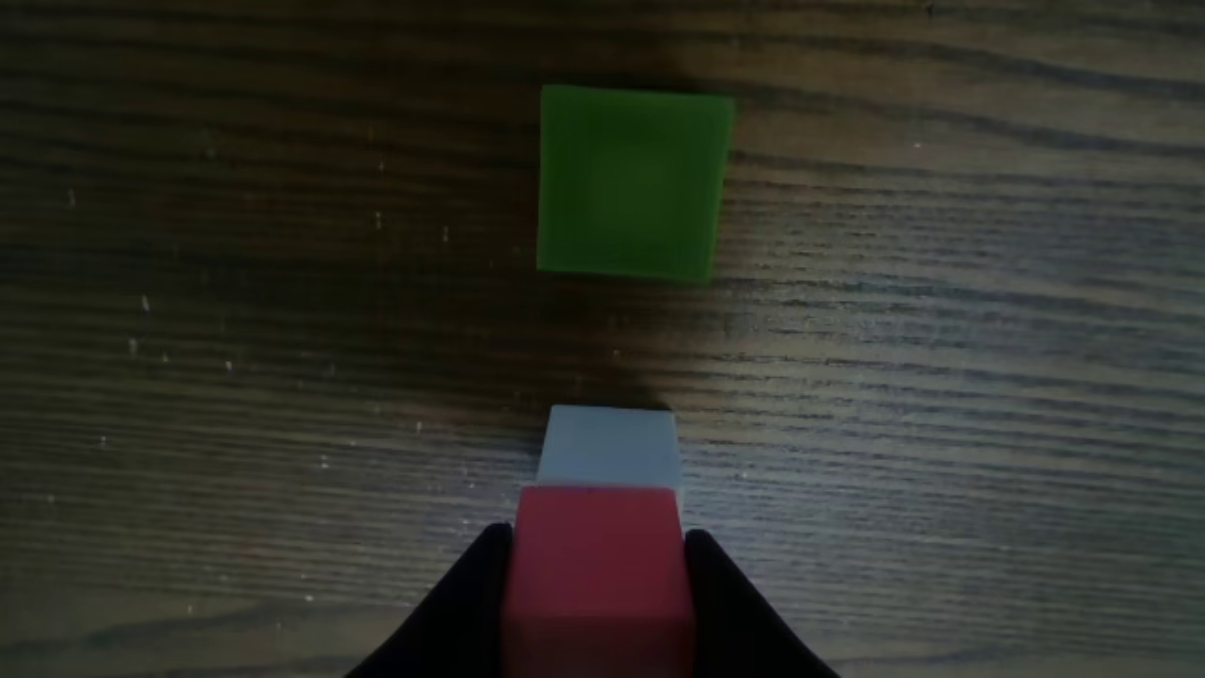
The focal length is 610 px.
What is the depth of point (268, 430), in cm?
13.4
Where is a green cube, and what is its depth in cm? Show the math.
Location: (633, 144)
Endpoints: (624, 274), (639, 90)
Size in pixels = sqrt((639 - 624)^2 + (274 - 90)^2) = 185 px
Actual size: about 2.6 cm
Depth = focal length * actual size / size in pixels = 610 * 2.6 / 185 = 8.6 cm
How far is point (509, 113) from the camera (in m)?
0.11
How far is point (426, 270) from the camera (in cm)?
11.9
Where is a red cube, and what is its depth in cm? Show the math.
Location: (595, 605)
Endpoints: (507, 581), (688, 581)
Size in pixels = 688 - 507 = 181 px
Actual size: about 2.4 cm
Depth = focal length * actual size / size in pixels = 610 * 2.4 / 181 = 8.1 cm
